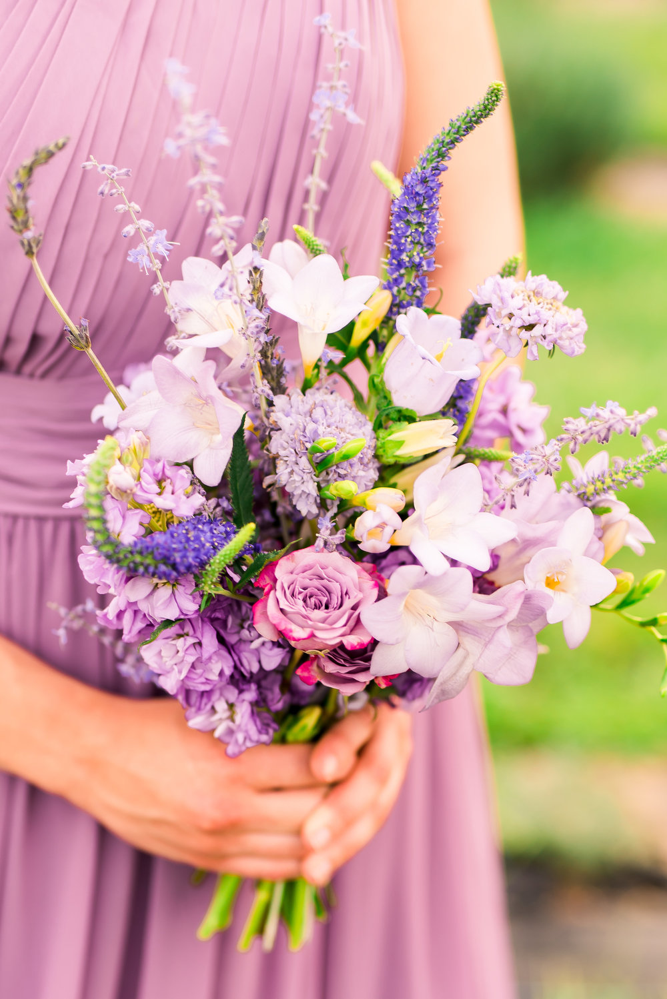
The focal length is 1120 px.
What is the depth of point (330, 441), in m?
0.430
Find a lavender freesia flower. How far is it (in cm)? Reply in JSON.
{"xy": [420, 619], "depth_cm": 44.6}
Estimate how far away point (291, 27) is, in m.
0.584
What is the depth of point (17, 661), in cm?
61.2
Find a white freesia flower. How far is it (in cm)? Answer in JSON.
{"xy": [571, 577], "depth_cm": 45.9}
